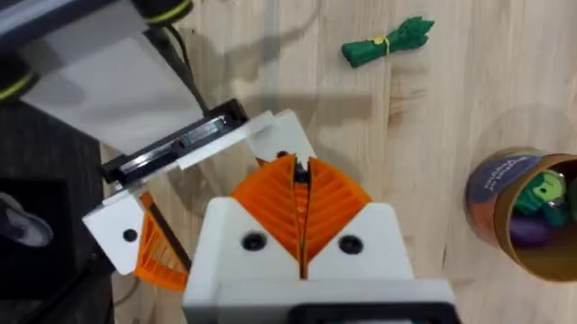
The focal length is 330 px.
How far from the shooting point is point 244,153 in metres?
0.417

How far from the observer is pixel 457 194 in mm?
436

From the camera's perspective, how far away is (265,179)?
17.6 cm

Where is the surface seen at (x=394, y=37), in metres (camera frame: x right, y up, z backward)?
(0.119, 0.140, -0.384)

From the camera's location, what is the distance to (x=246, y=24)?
391 mm

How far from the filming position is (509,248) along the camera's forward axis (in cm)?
34.3

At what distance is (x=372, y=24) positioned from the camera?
1.303 ft

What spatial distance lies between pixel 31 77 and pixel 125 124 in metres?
0.069

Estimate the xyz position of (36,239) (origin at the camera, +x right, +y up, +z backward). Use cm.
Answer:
(-95.2, -30.8, -122.4)

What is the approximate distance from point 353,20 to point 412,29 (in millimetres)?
69

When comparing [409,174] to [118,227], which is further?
[409,174]

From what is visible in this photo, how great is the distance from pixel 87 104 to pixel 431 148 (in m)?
0.385

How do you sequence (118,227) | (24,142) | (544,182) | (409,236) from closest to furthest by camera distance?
(118,227), (544,182), (409,236), (24,142)

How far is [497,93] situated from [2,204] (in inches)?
59.96

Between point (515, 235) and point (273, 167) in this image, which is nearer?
point (273, 167)

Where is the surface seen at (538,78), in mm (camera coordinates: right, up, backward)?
(310, 99, -415)

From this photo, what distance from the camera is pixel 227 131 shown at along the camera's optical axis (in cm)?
22.2

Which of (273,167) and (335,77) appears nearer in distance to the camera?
(273,167)

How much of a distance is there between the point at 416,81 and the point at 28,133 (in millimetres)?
1406

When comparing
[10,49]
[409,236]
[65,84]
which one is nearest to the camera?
[10,49]

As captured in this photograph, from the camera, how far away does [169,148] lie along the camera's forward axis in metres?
0.222

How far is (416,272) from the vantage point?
452 millimetres

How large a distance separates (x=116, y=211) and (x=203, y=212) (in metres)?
0.194
